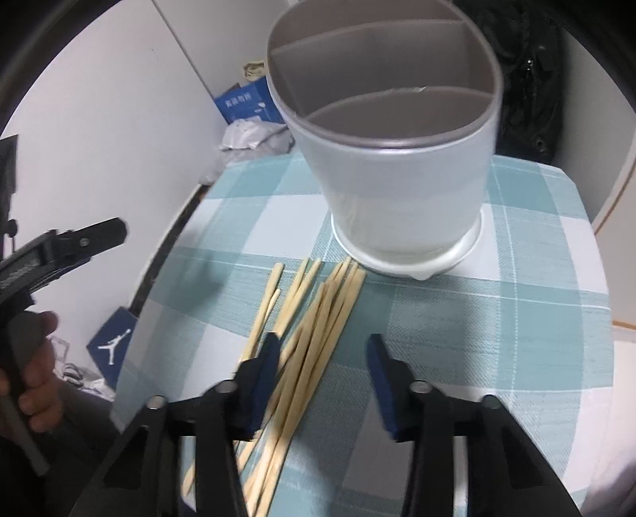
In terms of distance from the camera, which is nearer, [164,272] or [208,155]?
[164,272]

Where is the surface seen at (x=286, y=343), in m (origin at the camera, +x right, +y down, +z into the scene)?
(-0.025, 0.044, 0.152)

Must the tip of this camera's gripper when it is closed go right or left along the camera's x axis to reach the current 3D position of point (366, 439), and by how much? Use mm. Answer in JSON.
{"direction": "right", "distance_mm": 21}

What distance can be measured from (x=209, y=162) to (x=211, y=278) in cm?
114.8

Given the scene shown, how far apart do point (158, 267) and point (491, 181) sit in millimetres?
1160

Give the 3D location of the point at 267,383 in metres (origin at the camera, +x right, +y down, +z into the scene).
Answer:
(-0.023, 0.042, 0.088)

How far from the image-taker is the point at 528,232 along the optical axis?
136 millimetres

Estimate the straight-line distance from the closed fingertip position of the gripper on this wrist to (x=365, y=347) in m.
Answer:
0.024

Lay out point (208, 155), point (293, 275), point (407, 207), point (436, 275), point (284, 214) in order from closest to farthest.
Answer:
point (407, 207) → point (436, 275) → point (293, 275) → point (284, 214) → point (208, 155)

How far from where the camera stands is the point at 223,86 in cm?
97.6

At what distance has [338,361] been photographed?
0.138m

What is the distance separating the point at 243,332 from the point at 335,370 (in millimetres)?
73

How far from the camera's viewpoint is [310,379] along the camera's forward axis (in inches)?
5.33

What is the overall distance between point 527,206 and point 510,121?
194 mm

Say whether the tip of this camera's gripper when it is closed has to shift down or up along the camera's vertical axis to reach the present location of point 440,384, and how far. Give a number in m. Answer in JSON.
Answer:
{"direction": "down", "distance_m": 0.023}

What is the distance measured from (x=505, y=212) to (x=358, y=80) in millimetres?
145

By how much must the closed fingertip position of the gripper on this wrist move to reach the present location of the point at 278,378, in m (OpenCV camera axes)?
(-0.031, 0.027, 0.012)

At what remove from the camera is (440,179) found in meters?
0.085

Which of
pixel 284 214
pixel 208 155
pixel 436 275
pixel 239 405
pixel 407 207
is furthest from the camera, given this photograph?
pixel 208 155

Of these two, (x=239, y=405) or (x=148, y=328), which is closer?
(x=239, y=405)

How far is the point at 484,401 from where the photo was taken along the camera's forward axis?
0.064 metres

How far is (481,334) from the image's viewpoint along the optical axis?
11.9 centimetres

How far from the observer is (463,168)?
3.20 inches

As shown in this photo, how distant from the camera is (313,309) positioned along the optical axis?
6.16 inches

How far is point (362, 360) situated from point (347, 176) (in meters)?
0.098

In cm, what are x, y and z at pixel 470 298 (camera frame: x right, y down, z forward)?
(8.8, 1.4, 13.2)

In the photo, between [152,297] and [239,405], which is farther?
[152,297]
